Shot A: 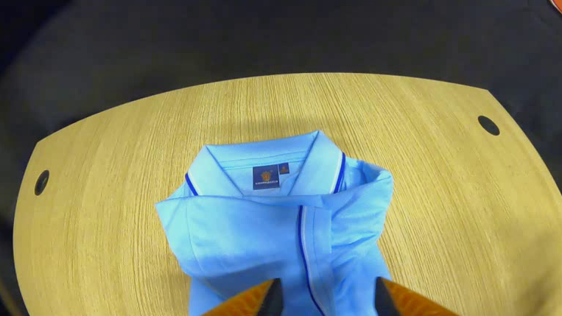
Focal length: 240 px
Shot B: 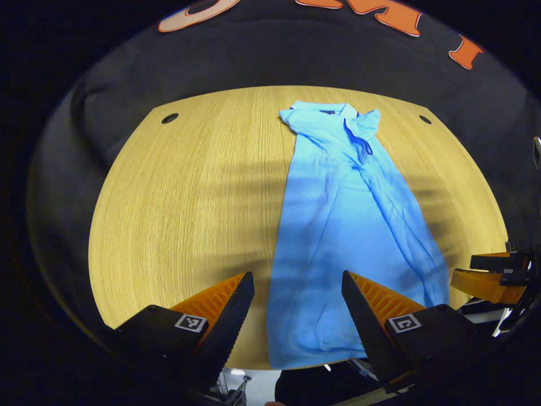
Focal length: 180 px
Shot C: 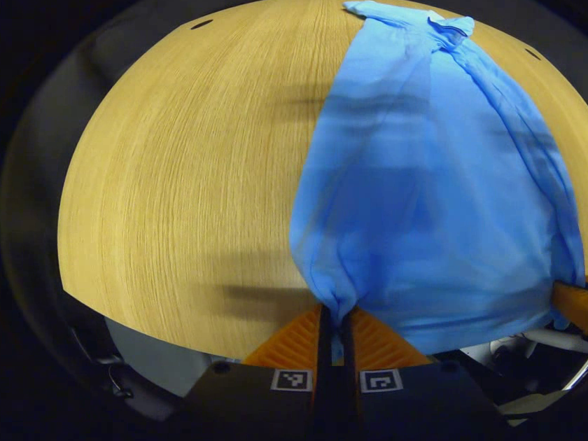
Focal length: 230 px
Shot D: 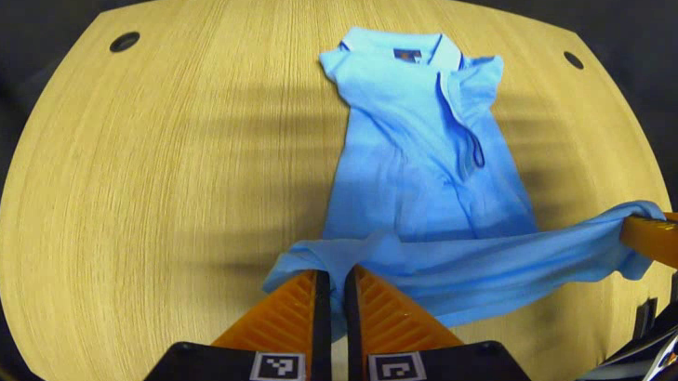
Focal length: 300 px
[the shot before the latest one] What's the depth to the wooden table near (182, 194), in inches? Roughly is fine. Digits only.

7

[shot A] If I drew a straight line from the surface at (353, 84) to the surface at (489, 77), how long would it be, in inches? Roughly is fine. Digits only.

14

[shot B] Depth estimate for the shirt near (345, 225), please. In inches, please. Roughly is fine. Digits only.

10

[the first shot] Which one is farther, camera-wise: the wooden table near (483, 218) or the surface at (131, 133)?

surface at (131, 133)

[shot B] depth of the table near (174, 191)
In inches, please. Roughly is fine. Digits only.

12

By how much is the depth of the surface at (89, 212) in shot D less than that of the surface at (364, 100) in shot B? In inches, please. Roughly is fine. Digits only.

7

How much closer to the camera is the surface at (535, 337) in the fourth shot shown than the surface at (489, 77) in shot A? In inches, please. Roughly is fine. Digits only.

5

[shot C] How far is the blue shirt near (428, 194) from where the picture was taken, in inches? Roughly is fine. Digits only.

5

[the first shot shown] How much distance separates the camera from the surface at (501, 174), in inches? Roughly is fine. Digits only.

10

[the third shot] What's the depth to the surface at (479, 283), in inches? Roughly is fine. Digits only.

5

